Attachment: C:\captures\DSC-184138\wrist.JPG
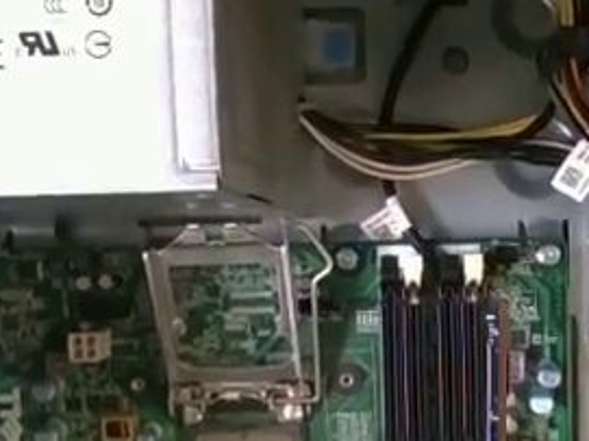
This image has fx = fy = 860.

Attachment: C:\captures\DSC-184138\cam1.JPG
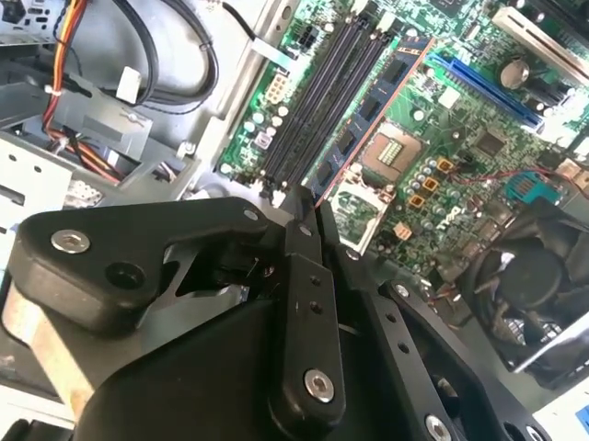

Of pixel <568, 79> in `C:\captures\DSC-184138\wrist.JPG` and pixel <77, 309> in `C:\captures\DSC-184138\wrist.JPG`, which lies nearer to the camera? pixel <568, 79> in `C:\captures\DSC-184138\wrist.JPG`
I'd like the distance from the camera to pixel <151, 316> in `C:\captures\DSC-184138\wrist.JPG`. 12 in
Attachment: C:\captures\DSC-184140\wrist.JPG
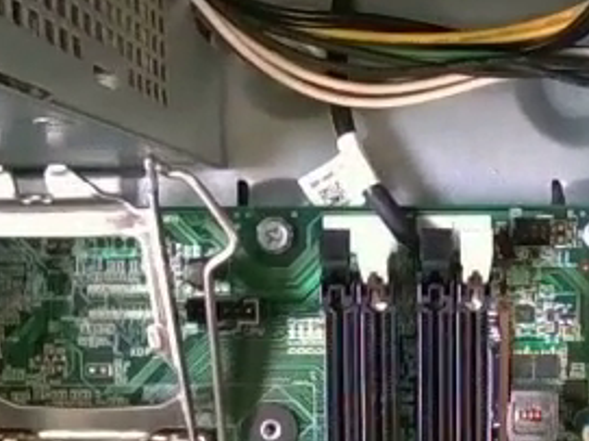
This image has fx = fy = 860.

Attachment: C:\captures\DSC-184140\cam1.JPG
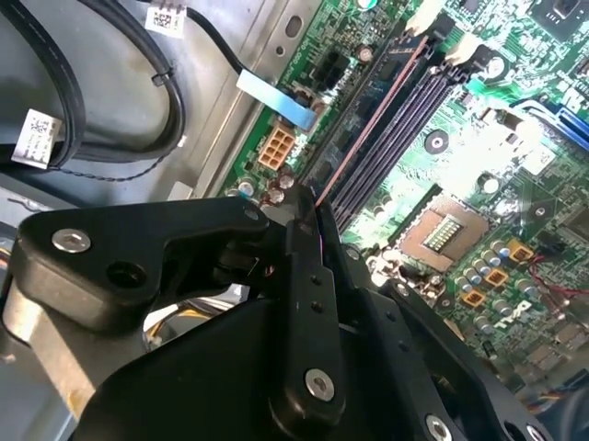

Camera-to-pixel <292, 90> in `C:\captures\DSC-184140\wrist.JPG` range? 8 in
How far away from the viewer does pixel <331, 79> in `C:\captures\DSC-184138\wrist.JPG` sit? 13 in
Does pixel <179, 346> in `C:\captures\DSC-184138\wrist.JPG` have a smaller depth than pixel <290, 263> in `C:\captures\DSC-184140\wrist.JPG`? no
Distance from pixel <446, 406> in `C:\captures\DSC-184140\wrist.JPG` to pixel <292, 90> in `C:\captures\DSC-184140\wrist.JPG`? 3 in
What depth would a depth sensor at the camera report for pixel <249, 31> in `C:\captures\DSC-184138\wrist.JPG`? 8 in
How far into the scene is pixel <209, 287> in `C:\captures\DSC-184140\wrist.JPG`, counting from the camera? 7 in
